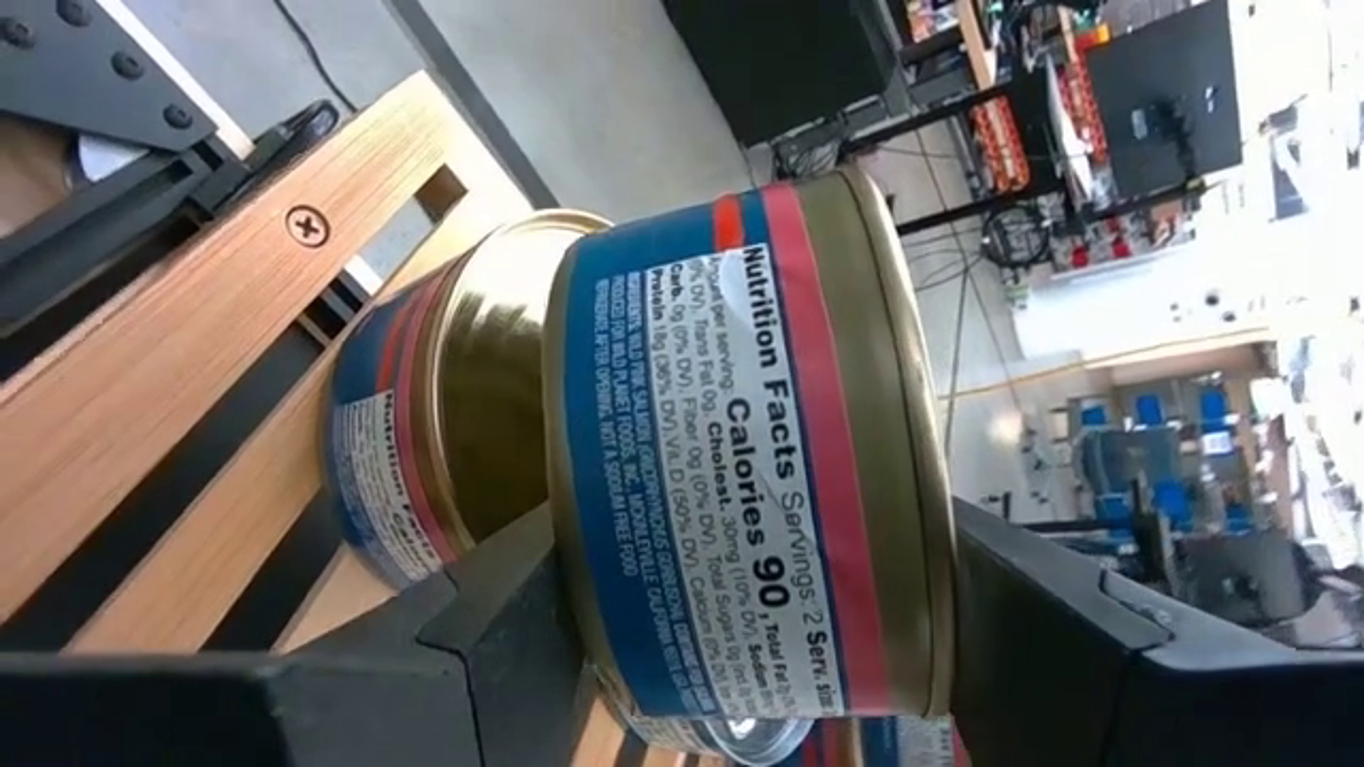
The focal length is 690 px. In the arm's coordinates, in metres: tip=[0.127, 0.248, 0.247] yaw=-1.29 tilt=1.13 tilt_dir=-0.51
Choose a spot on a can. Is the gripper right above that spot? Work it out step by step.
Can: at (736, 457)
Going straight down, the gripper lands at: (424, 545)
Error right in the picture ~ -0.029 m (measured parallel to the ground, though from here the point appears right of the landing spot)
Error up in the picture ~ 0.001 m
Picture right, in the arm's axes = (cos(yaw), sin(yaw)) = (cos(-1.29), sin(-1.29)) = (0.277, -0.961)
Picture up, in the arm's axes = (-sin(yaw), cos(yaw)) = (0.961, 0.277)
Move = error right * picture right + error up * picture up = -0.029 * (0.277, -0.961) + 0.001 * (0.961, 0.277) = (-0.007, 0.028) m
Goal = tip + move = (0.127, 0.248) + (-0.007, 0.028) = (0.120, 0.276) m
Distance to move = sqrt((-0.007)**2 + 0.028**2) = 0.029 m
Lined up (within 0.02 m)? 0.029 >= 0.02, so no
